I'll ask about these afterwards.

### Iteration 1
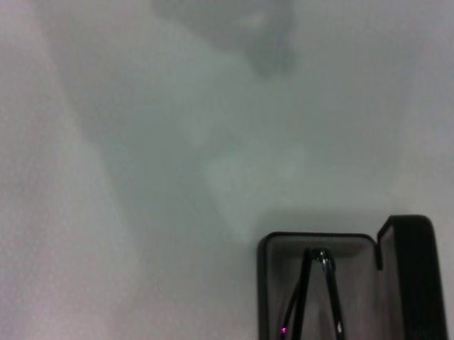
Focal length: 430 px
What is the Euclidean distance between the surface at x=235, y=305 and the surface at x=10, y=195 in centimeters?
13.9 cm
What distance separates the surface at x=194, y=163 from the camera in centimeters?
26.7 cm
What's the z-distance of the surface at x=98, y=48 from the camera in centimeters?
28.7 cm

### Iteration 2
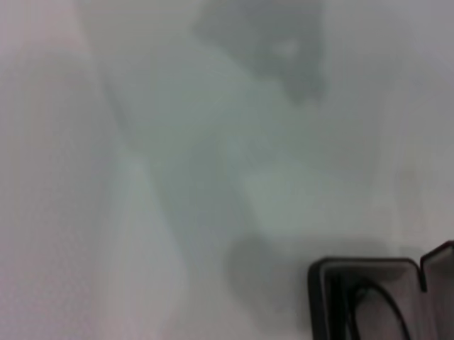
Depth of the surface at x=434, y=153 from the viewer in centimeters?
32.7 cm
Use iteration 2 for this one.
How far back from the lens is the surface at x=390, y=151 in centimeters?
31.6 cm
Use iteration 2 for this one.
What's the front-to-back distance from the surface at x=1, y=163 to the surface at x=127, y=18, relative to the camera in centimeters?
5.8 cm
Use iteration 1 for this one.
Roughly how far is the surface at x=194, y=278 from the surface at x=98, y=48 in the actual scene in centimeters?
16.3 cm
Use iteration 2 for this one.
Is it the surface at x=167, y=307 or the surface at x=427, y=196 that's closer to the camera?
the surface at x=167, y=307
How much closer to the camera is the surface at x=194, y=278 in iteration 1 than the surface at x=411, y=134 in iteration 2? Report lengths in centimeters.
8.2 cm
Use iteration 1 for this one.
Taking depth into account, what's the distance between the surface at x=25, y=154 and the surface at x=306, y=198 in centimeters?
17.2 cm
